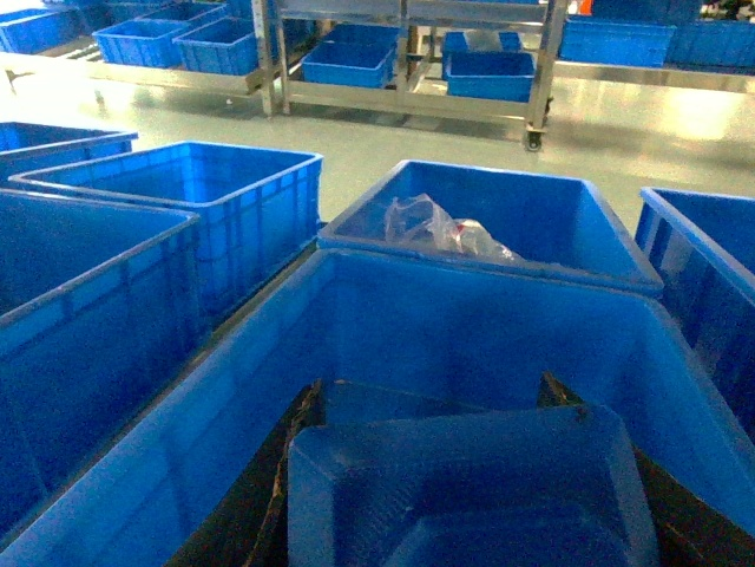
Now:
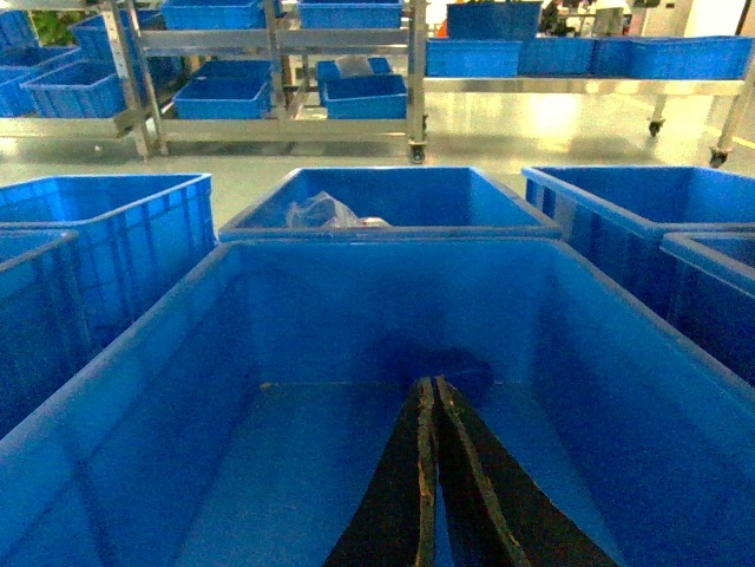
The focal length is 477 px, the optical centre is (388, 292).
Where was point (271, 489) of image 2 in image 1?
hidden
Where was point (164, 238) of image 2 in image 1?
[273, 217]
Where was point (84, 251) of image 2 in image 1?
[203, 230]
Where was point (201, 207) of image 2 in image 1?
[309, 187]
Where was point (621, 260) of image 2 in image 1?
[729, 322]
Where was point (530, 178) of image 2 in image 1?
[648, 203]
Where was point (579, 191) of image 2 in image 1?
[698, 234]
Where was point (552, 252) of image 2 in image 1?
[645, 312]
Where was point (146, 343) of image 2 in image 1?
[240, 357]
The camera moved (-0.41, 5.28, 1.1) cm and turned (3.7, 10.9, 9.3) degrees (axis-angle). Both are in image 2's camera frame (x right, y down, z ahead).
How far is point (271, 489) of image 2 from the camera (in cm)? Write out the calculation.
Match in image 1: hidden, so can't triangulate
Depth by eye ≈ 37.5 cm
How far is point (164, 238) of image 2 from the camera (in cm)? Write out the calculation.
Match in image 1: (273, 217)
Lens distortion: small
Without the rotation = (273, 217) rotated by (-3.7, -10.9, -9.3) degrees = (164, 273)
Shift in y = 273 − 238 = 35 px
Pixels from centre = 273 − 292 = -19 px
Depth = (focal length × move down − pixels from centre × move ahead) / shift = (477 × 5.28 − (-19) × 1.1) / 35 = (2518.56 − (-20.9)) / 35 = 2539.46 / 35 = 72.6 cm
